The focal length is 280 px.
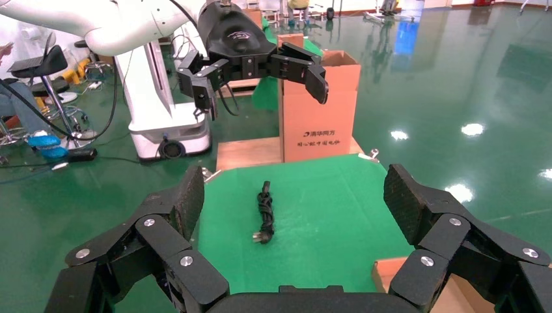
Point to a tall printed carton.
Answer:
[319, 111]

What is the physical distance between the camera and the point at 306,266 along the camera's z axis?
0.59m

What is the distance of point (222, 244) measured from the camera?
64.5cm

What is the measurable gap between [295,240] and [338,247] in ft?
0.31

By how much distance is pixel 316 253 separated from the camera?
2.014ft

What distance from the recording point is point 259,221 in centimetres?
69.9

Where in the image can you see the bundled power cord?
(264, 213)

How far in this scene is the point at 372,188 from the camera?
78.5 cm

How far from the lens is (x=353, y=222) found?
2.234 ft

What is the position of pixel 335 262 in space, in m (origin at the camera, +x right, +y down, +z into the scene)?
(0.121, 0.215, 0.593)

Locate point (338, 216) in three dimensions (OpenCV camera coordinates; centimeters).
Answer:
(14.9, 13.9, 70.2)

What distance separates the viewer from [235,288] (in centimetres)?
55.2

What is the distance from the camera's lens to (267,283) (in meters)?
0.56
